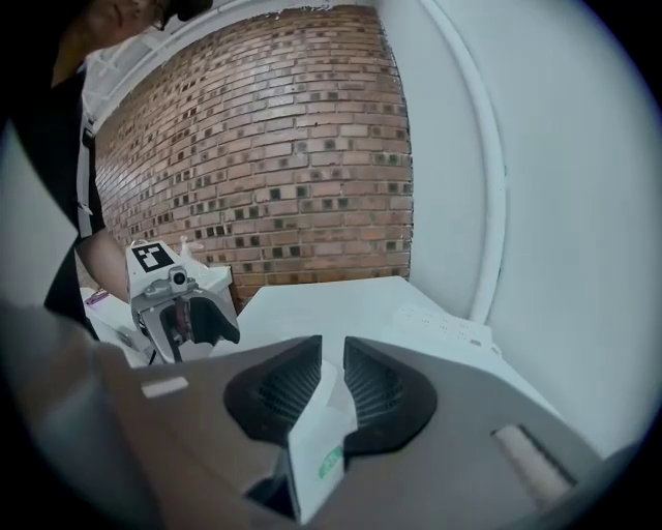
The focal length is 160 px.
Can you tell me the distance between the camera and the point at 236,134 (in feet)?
1.67

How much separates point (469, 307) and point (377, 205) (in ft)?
1.59

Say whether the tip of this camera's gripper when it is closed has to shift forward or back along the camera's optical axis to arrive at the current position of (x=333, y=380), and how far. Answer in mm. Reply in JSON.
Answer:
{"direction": "forward", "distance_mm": 124}

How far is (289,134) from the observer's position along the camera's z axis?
52.3cm

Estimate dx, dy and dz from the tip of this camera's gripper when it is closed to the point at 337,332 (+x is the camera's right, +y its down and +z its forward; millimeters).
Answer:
(13, 126, 249)

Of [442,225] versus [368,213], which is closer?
[442,225]

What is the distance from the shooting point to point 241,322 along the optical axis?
0.39 meters

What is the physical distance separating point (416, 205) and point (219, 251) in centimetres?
90.6

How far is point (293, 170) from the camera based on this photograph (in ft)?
1.86

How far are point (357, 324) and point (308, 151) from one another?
64.2cm

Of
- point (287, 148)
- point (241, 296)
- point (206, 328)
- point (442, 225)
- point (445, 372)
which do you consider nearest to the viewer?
point (445, 372)

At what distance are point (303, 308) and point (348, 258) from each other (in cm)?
30.0

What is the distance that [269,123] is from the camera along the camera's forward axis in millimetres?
506

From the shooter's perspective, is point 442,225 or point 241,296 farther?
point 241,296

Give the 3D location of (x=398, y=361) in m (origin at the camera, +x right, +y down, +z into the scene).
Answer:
(0.033, 0.054, 0.070)

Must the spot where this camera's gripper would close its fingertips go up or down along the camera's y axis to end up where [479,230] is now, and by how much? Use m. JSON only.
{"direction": "up", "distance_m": 0.119}

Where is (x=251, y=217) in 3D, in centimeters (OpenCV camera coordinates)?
(-35.7, -17.5, 61.0)

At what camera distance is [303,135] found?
1.728 ft

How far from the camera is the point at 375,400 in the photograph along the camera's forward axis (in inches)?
2.75

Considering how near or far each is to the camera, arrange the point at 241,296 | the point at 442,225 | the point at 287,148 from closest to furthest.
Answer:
the point at 442,225, the point at 287,148, the point at 241,296

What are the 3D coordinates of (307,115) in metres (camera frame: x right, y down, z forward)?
(-0.113, -0.591, 0.503)

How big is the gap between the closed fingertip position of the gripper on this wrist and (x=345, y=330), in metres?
0.28

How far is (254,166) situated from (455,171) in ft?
2.36

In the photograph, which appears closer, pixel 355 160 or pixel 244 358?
pixel 244 358

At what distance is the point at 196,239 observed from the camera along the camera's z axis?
2.049ft

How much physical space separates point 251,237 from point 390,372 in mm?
706

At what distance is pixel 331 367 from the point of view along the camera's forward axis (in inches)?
10.16
